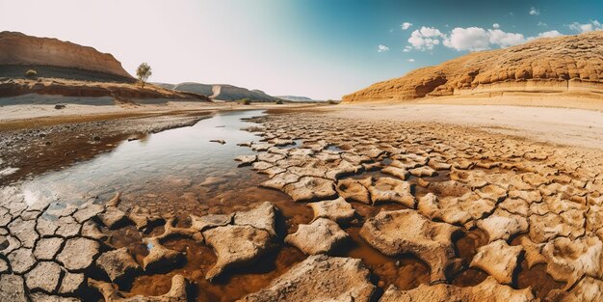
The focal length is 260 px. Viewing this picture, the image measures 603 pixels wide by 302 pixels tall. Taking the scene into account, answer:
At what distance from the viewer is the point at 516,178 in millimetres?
4035

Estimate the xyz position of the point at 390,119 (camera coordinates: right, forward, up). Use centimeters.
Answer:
(530, 1548, 189)

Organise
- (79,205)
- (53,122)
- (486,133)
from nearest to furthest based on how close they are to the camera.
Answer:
(79,205) < (486,133) < (53,122)

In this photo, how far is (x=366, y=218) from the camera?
3.07 meters

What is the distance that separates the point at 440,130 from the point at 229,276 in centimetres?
982

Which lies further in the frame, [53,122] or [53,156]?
[53,122]

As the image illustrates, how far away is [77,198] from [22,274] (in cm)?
194

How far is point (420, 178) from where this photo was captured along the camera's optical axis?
171 inches

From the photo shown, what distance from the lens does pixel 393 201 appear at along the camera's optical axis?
346cm

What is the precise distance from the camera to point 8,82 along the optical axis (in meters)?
24.6

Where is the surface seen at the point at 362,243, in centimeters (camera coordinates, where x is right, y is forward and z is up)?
(61, 258, -92)

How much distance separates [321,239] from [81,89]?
33.6 m

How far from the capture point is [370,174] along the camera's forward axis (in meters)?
4.74

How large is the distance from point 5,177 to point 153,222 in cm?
394

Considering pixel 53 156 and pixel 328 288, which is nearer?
pixel 328 288

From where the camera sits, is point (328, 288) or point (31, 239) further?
point (31, 239)

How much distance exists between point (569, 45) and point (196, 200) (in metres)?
37.1

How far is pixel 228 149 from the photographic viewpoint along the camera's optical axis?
7043 mm

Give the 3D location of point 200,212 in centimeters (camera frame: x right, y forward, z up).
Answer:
(-125, 322, -76)

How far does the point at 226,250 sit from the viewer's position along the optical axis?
2.37m

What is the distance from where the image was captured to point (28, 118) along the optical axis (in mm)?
16141

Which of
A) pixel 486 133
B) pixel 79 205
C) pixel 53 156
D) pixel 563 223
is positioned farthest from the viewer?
pixel 486 133

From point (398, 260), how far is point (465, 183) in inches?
94.5
